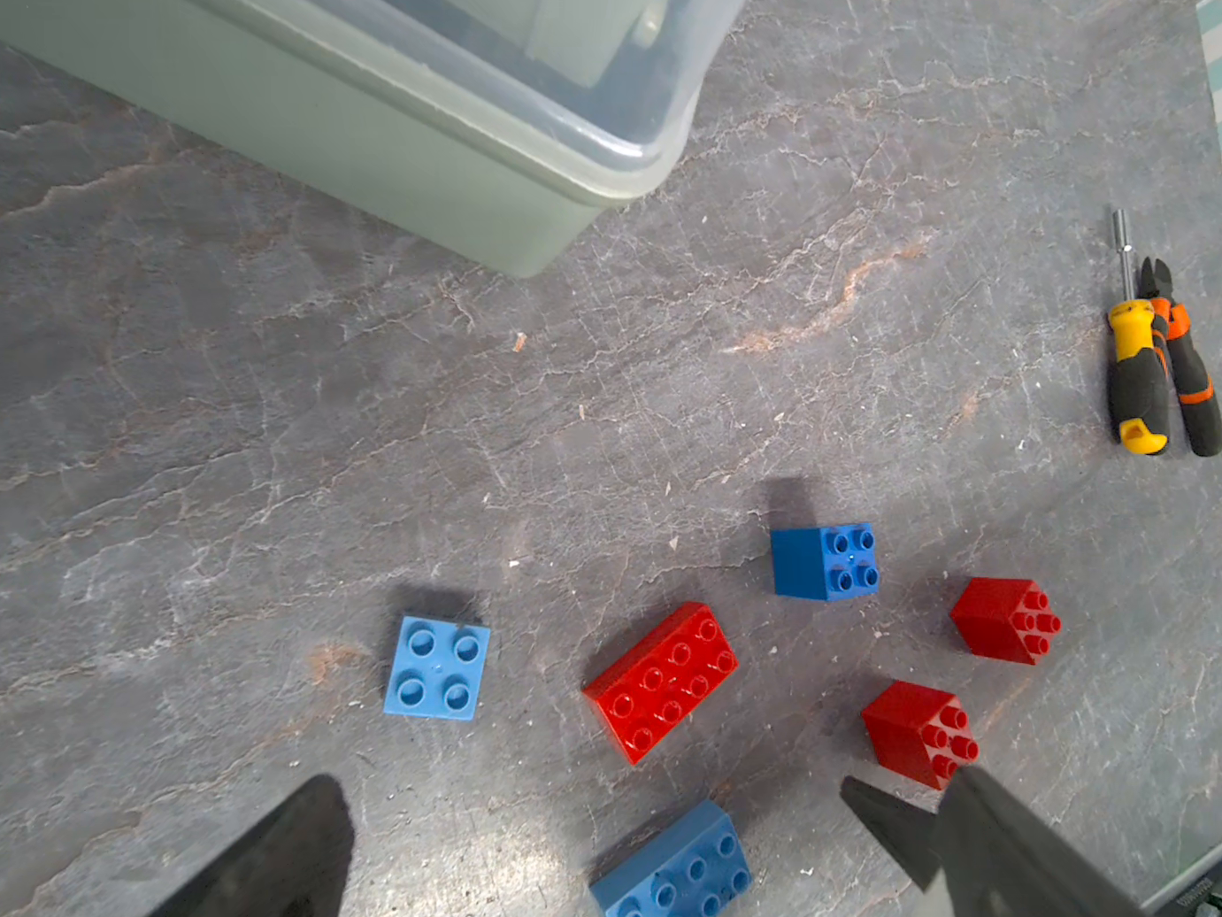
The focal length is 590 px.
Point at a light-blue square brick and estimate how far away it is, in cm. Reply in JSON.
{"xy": [439, 669], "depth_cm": 21.7}
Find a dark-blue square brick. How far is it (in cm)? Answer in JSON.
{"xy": [826, 561], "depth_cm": 27.6}
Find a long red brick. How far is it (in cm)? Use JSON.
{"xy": [663, 681], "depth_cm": 25.4}
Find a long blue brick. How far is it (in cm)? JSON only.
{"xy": [671, 888], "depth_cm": 24.5}
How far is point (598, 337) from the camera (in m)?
0.278
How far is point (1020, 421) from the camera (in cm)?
40.8
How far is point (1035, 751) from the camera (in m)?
0.380
